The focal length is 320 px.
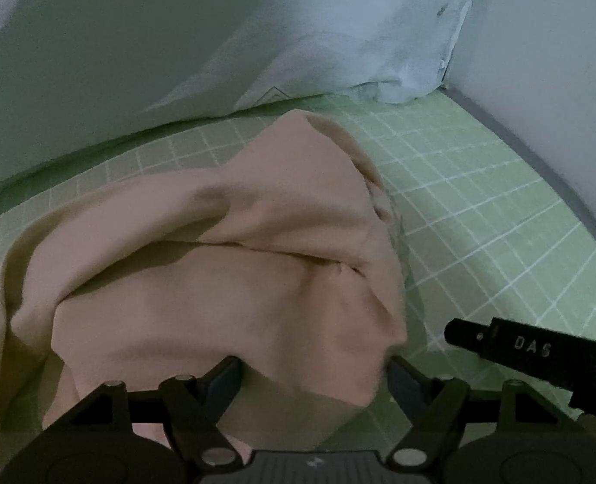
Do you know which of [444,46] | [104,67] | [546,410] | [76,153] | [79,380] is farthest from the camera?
[444,46]

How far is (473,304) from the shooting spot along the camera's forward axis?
249 mm

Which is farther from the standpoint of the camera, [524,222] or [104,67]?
[524,222]

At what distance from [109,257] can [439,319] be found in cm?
23.5

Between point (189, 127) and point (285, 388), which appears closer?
point (285, 388)

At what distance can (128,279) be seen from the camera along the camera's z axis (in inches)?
6.03

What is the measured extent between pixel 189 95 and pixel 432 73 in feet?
1.468

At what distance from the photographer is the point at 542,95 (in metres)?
0.399

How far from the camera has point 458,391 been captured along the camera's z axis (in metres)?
0.081

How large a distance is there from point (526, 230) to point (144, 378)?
0.404 metres

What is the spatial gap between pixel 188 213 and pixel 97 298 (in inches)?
2.63

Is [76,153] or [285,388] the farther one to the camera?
[76,153]

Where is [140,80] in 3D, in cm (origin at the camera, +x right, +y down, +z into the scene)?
(-16.8, -17.8, 28.8)

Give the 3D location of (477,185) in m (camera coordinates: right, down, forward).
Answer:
(0.221, -0.075, 0.356)

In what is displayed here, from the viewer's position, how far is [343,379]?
151mm

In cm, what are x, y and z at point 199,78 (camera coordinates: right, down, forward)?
(-11.3, -19.0, 32.7)

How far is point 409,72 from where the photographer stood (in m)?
0.480

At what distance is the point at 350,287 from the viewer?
0.553ft

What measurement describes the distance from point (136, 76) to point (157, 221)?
237mm

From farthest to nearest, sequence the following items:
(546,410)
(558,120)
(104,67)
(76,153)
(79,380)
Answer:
(558,120)
(76,153)
(104,67)
(79,380)
(546,410)

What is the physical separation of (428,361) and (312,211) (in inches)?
5.65

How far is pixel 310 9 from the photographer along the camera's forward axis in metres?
0.321

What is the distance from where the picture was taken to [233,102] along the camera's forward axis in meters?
0.372
